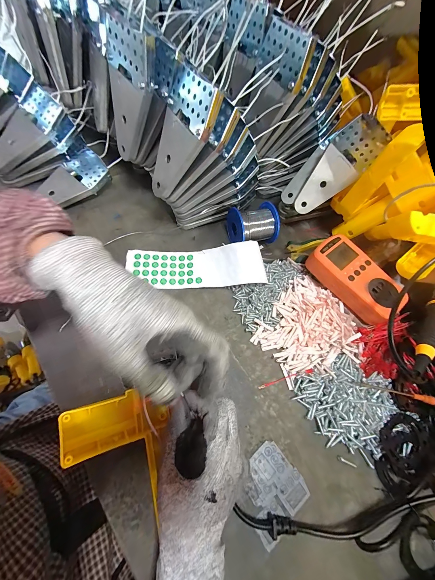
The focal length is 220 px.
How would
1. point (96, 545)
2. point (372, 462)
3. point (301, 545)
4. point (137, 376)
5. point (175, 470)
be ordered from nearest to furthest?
point (137, 376) < point (175, 470) < point (301, 545) < point (372, 462) < point (96, 545)

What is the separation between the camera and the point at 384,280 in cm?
30.2

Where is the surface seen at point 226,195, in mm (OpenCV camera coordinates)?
(13, -141, 333)

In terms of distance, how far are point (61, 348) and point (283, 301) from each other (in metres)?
0.296

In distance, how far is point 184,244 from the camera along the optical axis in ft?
1.180

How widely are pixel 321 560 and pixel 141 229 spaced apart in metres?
0.454

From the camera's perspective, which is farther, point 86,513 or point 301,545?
point 86,513

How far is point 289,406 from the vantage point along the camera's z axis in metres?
0.286

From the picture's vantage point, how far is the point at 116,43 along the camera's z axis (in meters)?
0.235

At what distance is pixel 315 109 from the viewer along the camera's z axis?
0.987 feet

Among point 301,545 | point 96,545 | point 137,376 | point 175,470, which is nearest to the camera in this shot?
point 137,376

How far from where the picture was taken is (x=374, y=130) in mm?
304

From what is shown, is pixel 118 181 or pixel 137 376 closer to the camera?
pixel 137 376

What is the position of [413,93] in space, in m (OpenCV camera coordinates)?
(0.228, -0.229, 0.262)

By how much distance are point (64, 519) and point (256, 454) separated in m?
0.266

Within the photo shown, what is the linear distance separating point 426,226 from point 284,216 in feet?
0.624

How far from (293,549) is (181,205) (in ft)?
1.375

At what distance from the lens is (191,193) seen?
311 millimetres

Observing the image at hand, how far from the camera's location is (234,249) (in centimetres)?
32.8

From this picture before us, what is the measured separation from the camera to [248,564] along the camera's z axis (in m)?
0.225

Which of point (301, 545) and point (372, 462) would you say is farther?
point (372, 462)

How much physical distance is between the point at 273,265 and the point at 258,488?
27.9cm

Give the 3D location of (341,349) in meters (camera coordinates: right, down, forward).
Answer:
(0.167, 0.081, 0.304)
